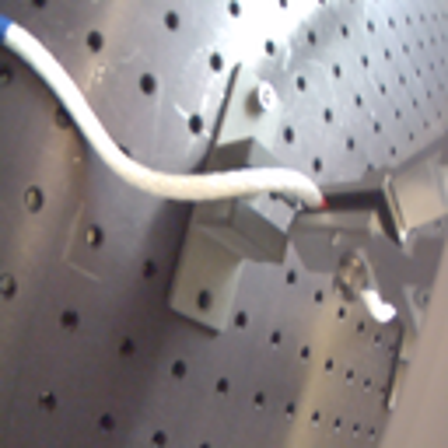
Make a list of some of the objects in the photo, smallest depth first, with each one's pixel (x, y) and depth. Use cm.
- gray metal bracket: [222, 236], 14.5 cm
- silver screw: [264, 99], 16.3 cm

